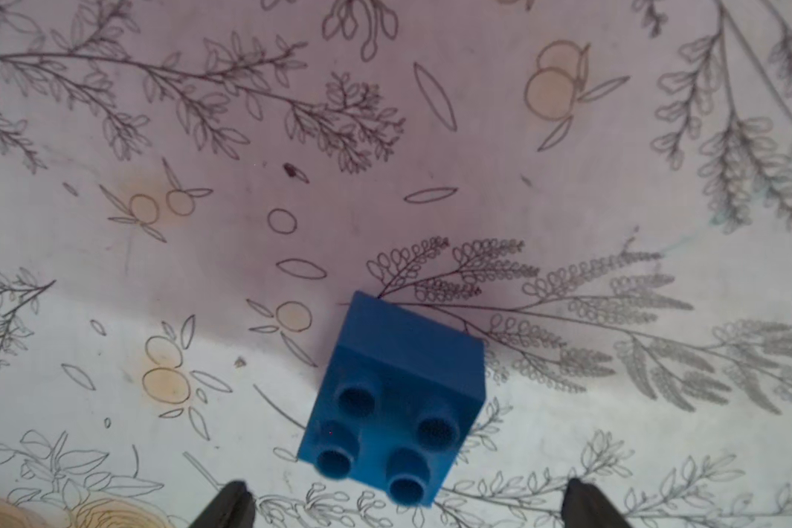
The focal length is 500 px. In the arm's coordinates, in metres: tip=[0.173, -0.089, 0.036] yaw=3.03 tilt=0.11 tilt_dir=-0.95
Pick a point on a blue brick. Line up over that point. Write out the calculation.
Blue brick: at (401, 390)
Spot straight below the gripper: (416, 485)
Error right in the picture ≈ -0.003 m
Error up in the picture ≈ 0.019 m
Picture right, in the arm's axes = (cos(yaw), sin(yaw)) = (cos(3.03), sin(3.03)) = (-0.994, 0.111)
Picture up, in the arm's axes = (-sin(yaw), cos(yaw)) = (-0.111, -0.994)
Move = error right × picture right + error up × picture up = -0.003 × (-0.994, 0.111) + 0.019 × (-0.111, -0.994) = (0.001, -0.019) m
Target = tip + move = (0.173, -0.089) + (0.001, -0.019) = (0.174, -0.108) m
Distance to move = √(0.001² + (-0.019)²) = 0.019 m
Lined up before the move (within 0.02 m)? 0.019 < 0.02, so yes
